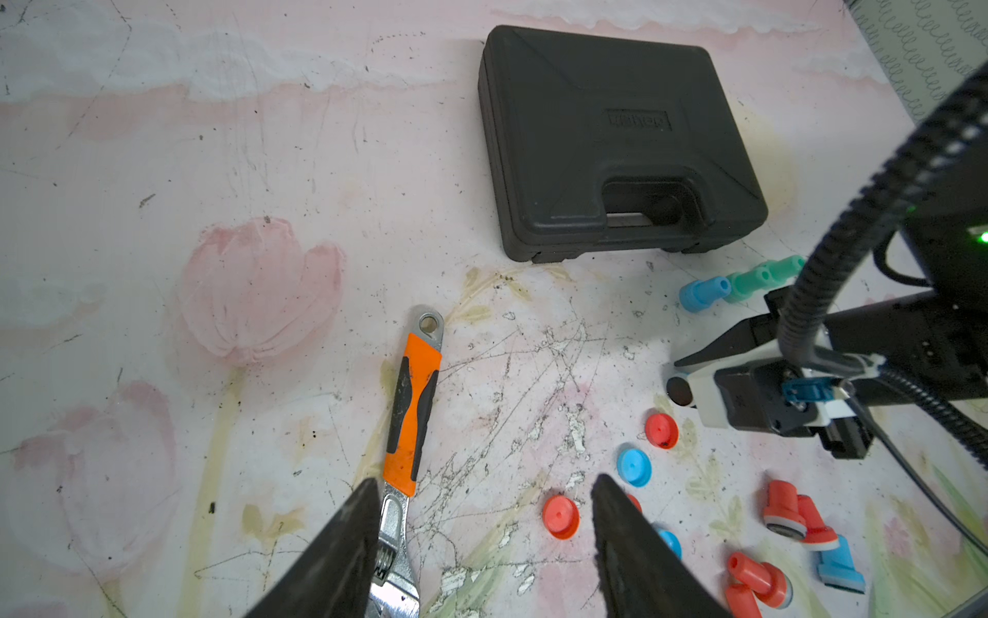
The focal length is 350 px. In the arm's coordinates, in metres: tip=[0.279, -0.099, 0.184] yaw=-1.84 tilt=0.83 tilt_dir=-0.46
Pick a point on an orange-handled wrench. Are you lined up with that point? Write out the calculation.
Orange-handled wrench: pixel (411, 424)
Spot straight below the gripper: (439, 458)
Offset right in the image ≈ -0.021 m
Offset up in the image ≈ 0.021 m
Image right, in the arm's axes = (cos(yaw), sin(yaw)) = (cos(-1.84), sin(-1.84)) = (-0.266, -0.964)
Image up, in the arm's axes = (-sin(yaw), cos(yaw)) = (0.964, -0.266)
Move = offset right · image right + offset up · image up = -0.021 · (-0.266, -0.964) + 0.021 · (0.964, -0.266) = (0.026, 0.015) m
Goal = tip + move = (0.279, -0.099) + (0.026, 0.015) = (0.305, -0.084) m
Distance to move = √(0.026² + 0.015²) = 0.030 m
Lined up (within 0.02 m)? 0.030 ≥ 0.02, so no
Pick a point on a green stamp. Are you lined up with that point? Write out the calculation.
Green stamp: pixel (751, 281)
Spot straight below the gripper: (439, 458)
Offset right in the image ≈ 0.279 m
Offset up in the image ≈ 0.137 m
Image right, in the arm's axes = (cos(yaw), sin(yaw)) = (cos(-1.84), sin(-1.84)) = (-0.266, -0.964)
Image up, in the arm's axes = (-sin(yaw), cos(yaw)) = (0.964, -0.266)
Move = offset right · image right + offset up · image up = 0.279 · (-0.266, -0.964) + 0.137 · (0.964, -0.266) = (0.058, -0.305) m
Goal = tip + move = (0.279, -0.099) + (0.058, -0.305) = (0.337, -0.404) m
Distance to move = √(0.058² + (-0.305)²) = 0.310 m
Lined up (within 0.02 m)? 0.310 ≥ 0.02, so no
